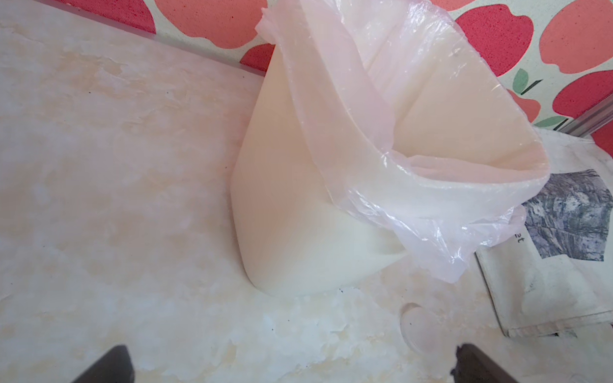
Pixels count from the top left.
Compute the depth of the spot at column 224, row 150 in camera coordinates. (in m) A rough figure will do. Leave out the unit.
0.47
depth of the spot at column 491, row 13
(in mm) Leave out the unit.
590
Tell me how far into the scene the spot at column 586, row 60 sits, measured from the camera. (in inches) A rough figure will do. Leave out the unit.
27
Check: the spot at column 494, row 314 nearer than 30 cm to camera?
no
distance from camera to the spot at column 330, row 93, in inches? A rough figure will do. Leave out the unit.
8
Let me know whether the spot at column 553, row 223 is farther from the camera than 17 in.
yes
